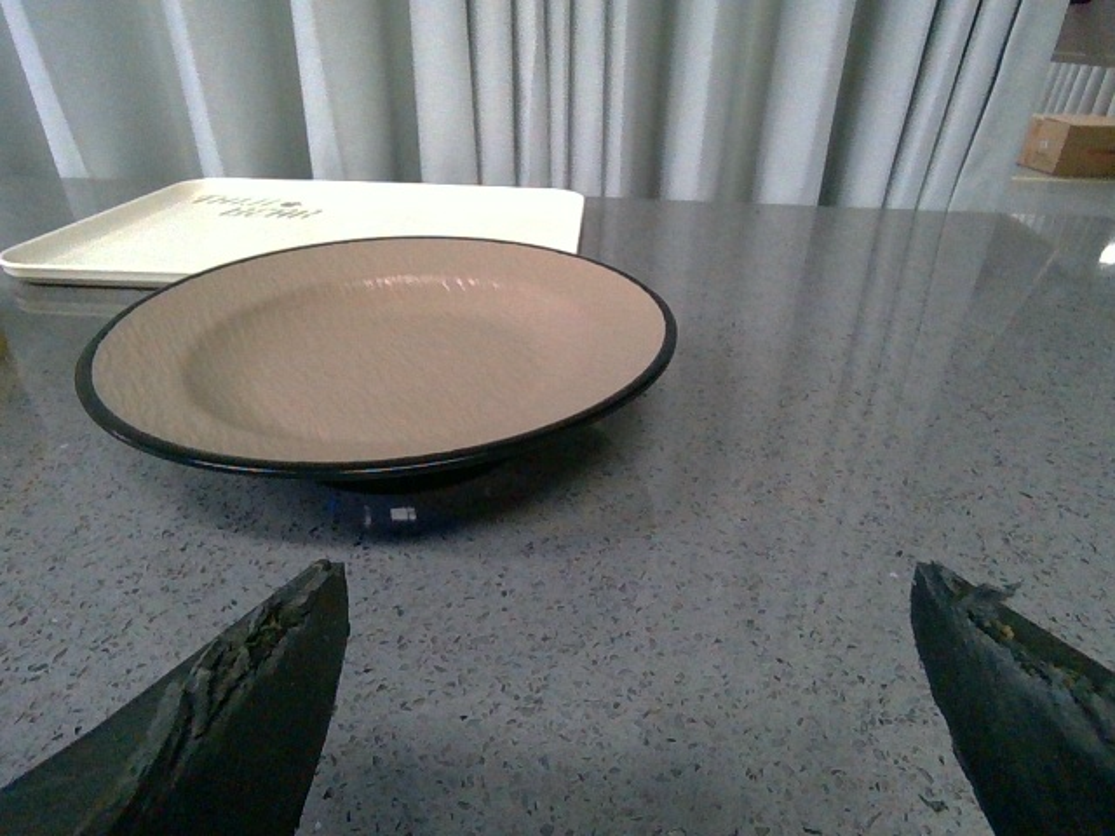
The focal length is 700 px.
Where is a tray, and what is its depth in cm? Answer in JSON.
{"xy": [187, 227], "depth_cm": 57.8}
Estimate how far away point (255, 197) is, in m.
0.67
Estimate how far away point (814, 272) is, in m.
0.51
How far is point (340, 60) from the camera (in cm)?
64.8
